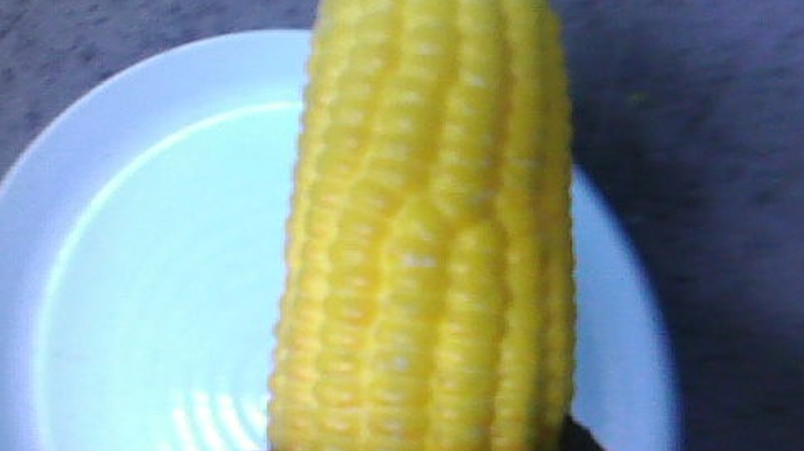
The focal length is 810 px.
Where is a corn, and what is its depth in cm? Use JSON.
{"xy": [423, 355], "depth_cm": 9.7}
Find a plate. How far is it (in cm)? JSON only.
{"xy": [115, 302], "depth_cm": 22.6}
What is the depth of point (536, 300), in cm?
10.1
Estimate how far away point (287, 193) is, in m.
0.22
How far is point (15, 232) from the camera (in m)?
0.22
